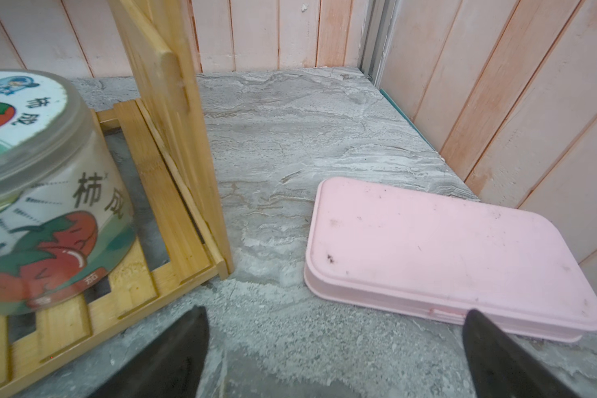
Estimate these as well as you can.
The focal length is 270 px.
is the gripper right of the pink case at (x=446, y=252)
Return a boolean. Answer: false
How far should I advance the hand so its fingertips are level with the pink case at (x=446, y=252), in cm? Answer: Looks like 9 cm.
